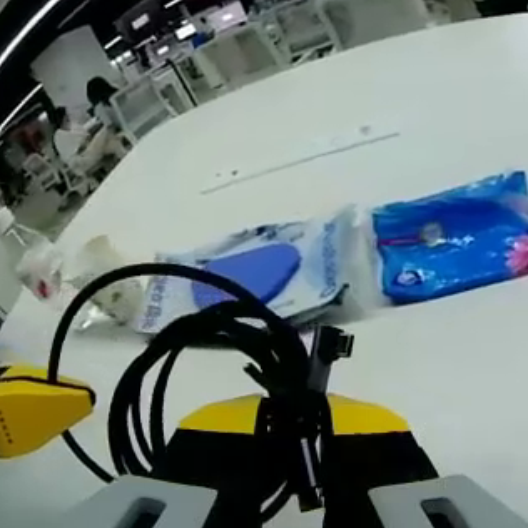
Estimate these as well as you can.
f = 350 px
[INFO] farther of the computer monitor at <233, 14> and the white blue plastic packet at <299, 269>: The computer monitor.
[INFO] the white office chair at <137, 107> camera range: 266 cm.
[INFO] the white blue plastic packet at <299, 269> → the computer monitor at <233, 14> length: 343 cm.
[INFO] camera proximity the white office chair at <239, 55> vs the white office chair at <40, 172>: The white office chair at <239, 55>.
